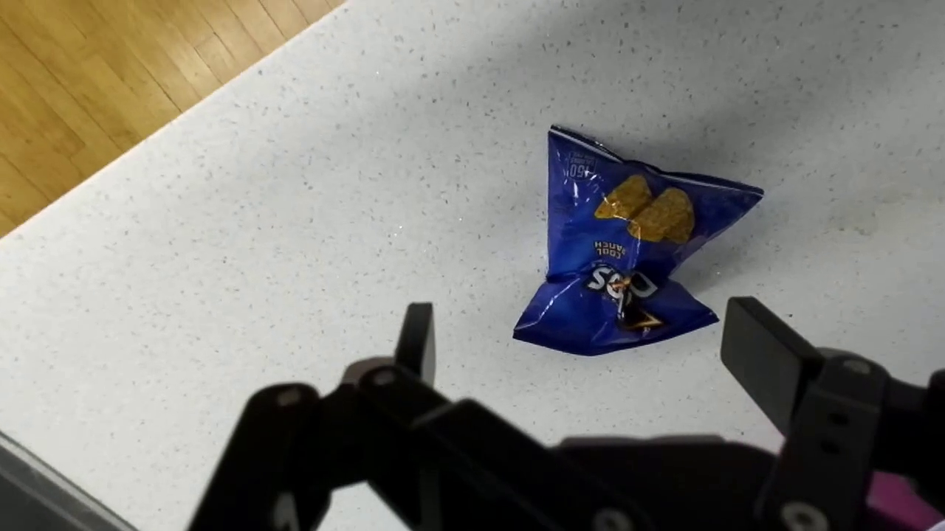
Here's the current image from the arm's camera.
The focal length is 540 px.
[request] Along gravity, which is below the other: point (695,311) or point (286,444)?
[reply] Point (695,311)
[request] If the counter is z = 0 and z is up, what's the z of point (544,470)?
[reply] 28.6 cm
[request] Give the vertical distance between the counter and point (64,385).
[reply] 0.0 cm
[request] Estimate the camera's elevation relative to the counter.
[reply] 34.2 cm
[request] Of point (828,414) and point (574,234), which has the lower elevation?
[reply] Point (574,234)
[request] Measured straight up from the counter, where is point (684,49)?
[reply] 0.0 cm
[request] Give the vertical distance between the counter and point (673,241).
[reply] 5.7 cm
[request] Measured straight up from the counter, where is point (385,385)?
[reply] 25.7 cm
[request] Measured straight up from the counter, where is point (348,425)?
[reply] 26.0 cm
